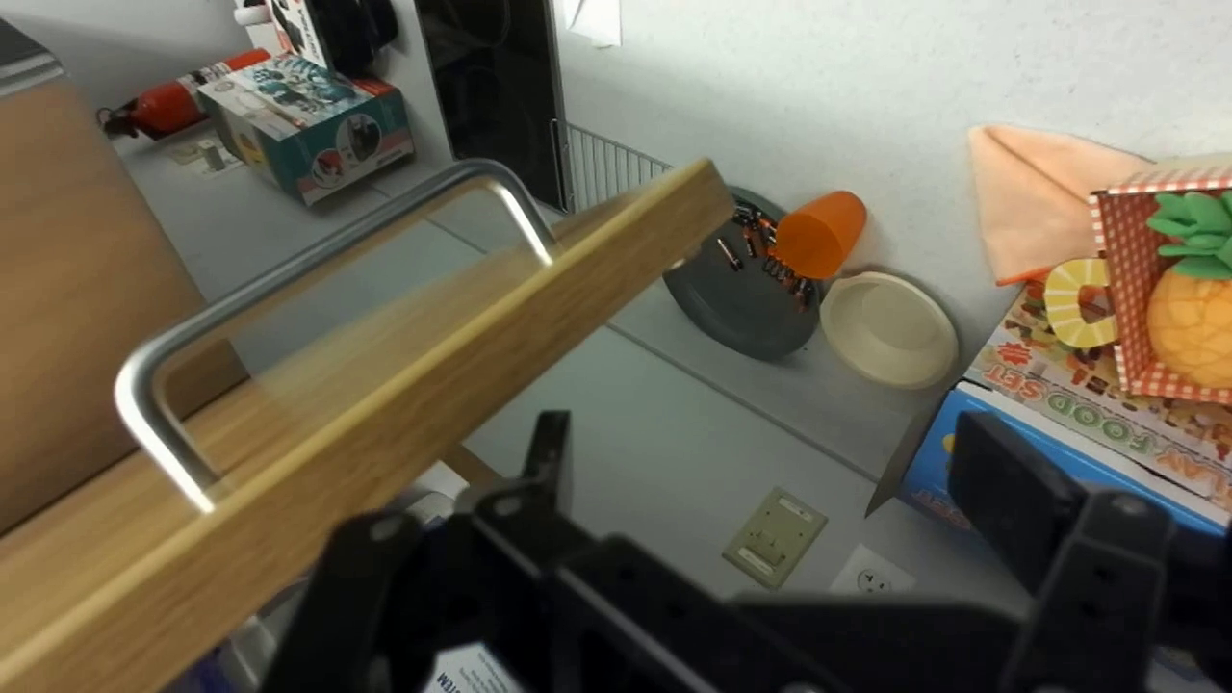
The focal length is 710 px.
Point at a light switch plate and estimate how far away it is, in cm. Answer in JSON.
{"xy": [776, 538], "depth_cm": 81.5}
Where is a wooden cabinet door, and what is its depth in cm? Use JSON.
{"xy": [415, 415], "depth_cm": 15.1}
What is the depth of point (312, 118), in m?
1.193
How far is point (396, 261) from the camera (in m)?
1.192
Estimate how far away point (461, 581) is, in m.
0.113
